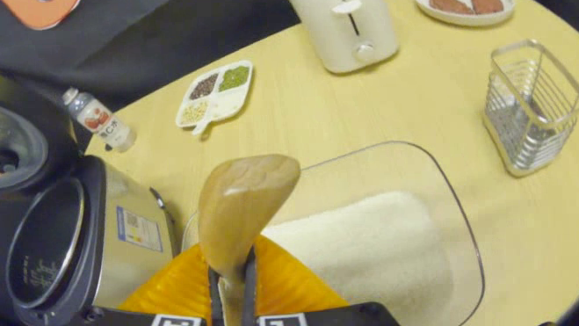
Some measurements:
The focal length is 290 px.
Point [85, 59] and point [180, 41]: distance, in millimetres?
Around 297 millimetres, point to point.
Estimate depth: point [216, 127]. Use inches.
It's 18.2 inches away.
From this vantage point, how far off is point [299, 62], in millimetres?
Close to 482 millimetres.
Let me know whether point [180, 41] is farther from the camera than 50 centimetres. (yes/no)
yes
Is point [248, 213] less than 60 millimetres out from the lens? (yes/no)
no
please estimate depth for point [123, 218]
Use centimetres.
About 22.3 centimetres.
